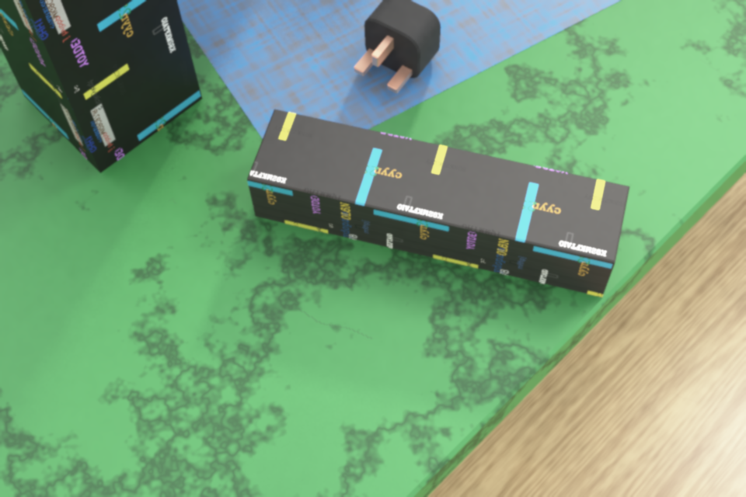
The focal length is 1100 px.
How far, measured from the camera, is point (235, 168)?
1.932 feet

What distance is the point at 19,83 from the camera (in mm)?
601

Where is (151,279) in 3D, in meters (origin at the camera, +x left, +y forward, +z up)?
(0.112, 0.558, -0.016)

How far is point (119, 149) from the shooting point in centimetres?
58.6

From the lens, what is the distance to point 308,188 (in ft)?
1.761

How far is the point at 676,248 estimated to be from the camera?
1.496 meters

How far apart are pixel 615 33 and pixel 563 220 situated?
0.519ft

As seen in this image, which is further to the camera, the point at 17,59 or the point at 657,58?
the point at 657,58

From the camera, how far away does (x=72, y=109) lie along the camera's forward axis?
1.762 feet

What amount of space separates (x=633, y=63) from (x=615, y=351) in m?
0.858

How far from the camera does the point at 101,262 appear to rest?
0.563 metres

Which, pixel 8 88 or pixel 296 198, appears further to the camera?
pixel 8 88

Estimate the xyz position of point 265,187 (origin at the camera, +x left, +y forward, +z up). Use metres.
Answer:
(0.053, 0.543, 0.030)

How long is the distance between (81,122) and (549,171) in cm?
23.4

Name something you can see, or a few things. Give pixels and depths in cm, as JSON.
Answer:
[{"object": "charger", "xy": [400, 40], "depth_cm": 59.0}]

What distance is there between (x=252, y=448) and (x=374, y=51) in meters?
0.220

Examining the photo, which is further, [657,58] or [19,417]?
[657,58]

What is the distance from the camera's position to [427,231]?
1.761 ft
